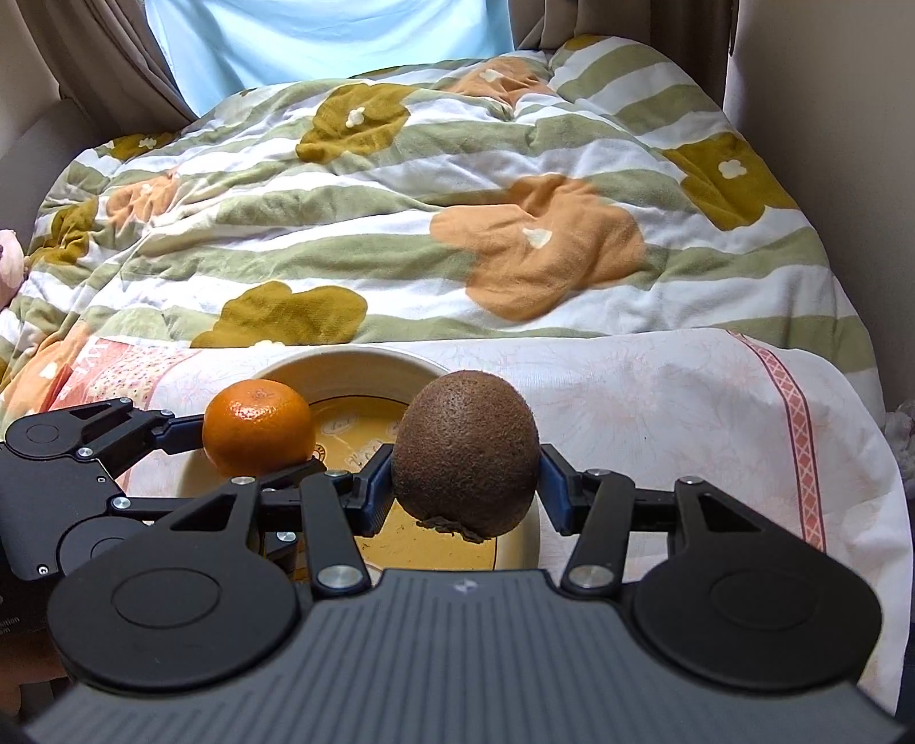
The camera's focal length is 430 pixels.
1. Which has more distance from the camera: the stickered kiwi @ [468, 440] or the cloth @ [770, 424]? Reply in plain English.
For the cloth @ [770, 424] versus the stickered kiwi @ [468, 440], the deeper object is the cloth.
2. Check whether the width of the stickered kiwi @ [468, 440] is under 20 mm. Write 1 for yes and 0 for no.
0
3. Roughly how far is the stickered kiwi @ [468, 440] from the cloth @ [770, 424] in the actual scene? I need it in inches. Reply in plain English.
Measured point to point, the stickered kiwi @ [468, 440] and the cloth @ [770, 424] are 7.8 in apart.
